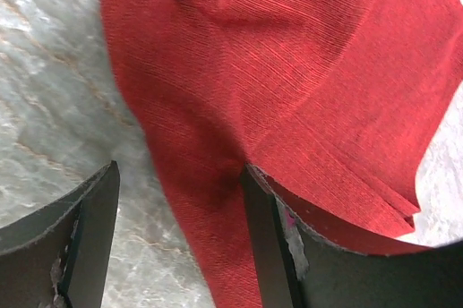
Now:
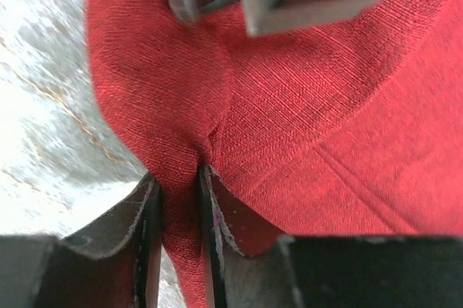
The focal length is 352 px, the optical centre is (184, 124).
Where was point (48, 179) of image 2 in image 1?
[65, 149]
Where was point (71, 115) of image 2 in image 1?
[83, 81]
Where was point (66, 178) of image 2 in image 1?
[82, 147]
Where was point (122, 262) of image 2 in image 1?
on the gripper
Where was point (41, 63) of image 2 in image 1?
[54, 30]
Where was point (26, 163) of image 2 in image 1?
[42, 133]
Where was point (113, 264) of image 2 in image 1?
on the gripper
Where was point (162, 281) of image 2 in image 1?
[175, 250]
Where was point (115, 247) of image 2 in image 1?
on the gripper
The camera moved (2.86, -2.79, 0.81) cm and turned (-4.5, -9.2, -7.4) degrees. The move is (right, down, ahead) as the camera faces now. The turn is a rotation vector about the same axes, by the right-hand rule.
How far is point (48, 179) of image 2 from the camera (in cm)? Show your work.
In image 1: (65, 149)
Lens distortion: small
Corrected for the turn = (65, 149) rotated by (4.5, 9.2, 7.4) degrees = (125, 110)
Parallax in x = 125 - 48 = 77 px
Pixels from centre = 125 - 184 = -59 px
Depth = (focal length * move right - pixels from centre * move ahead) / parallax = (352 * 2.86 - (-59) * 0.81) / 77 = (1006.72 - (-47.79)) / 77 = 1054.51 / 77 = 13.7 cm
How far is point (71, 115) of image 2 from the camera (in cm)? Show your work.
In image 1: (83, 81)
Lens distortion: small
Corrected for the turn = (83, 81) rotated by (4.5, 9.2, 7.4) degrees = (149, 46)
Parallax in x = 149 - 71 = 78 px
Pixels from centre = 149 - 184 = -35 px
Depth = (focal length * move right - pixels from centre * move ahead) / parallax = (352 * 2.86 - (-35) * 0.81) / 78 = (1006.72 - (-28.35)) / 78 = 1035.07 / 78 = 13.3 cm
